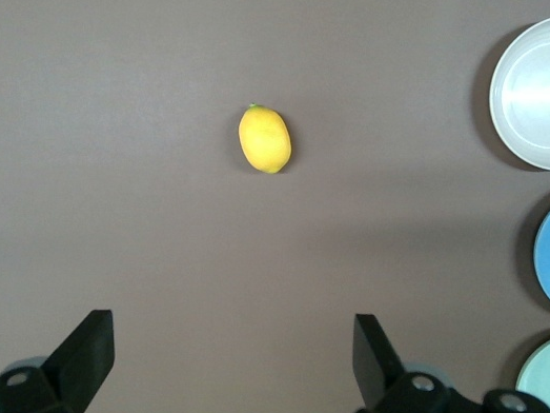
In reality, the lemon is 2.4 in wide.
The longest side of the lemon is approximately 3.7 in.
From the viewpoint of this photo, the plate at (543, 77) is 20.8 in away.
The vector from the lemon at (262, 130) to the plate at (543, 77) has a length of 14.8 in.
